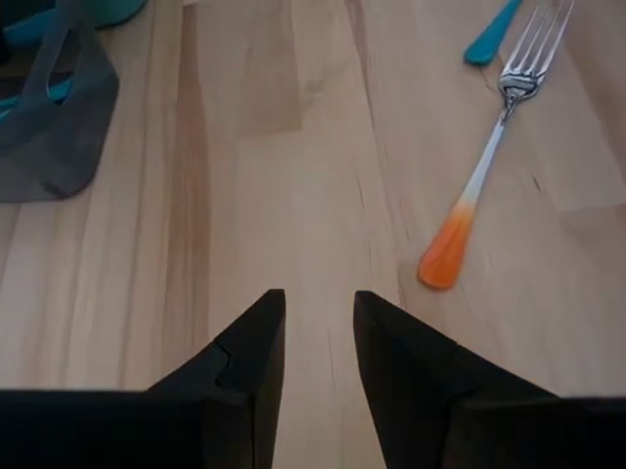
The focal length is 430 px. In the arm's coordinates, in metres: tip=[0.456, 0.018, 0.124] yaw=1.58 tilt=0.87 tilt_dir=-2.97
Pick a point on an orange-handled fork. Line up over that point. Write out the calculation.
Orange-handled fork: pixel (482, 178)
Going straight down, the gripper lands at: (354, 394)
Offset right in the picture ≈ 0.086 m
Offset up in the picture ≈ 0.118 m
Picture right, in the arm's axes = (cos(yaw), sin(yaw)) = (cos(1.58), sin(1.58)) = (-0.009, 1.000)
Picture up, in the arm's axes = (-sin(yaw), cos(yaw)) = (-1.000, -0.009)
Move = offset right * picture right + offset up * picture up = 0.086 * (-0.009, 1.000) + 0.118 * (-1.000, -0.009) = (-0.119, 0.085) m
Goal = tip + move = (0.456, 0.018) + (-0.119, 0.085) = (0.337, 0.103) m
Length of the move = sqrt((-0.119)^2 + 0.085^2) = 0.146 m
Lined up before moving (within 0.02 m)? 0.146 >= 0.02, so no
